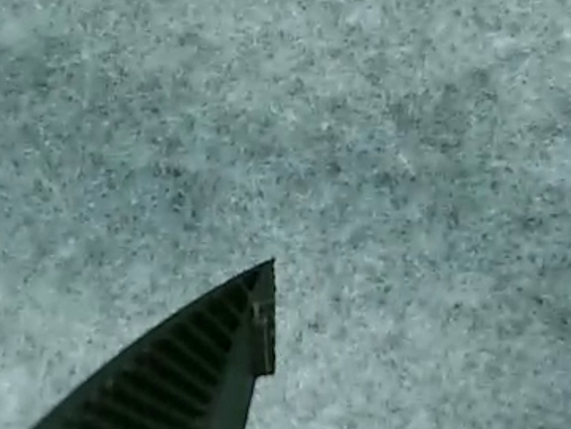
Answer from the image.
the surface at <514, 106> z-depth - 5.9 inches
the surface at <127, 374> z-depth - 4.0 inches
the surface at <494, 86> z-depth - 5.9 inches
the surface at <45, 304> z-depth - 6.4 inches
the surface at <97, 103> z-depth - 6.2 inches
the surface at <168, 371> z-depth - 4.1 inches
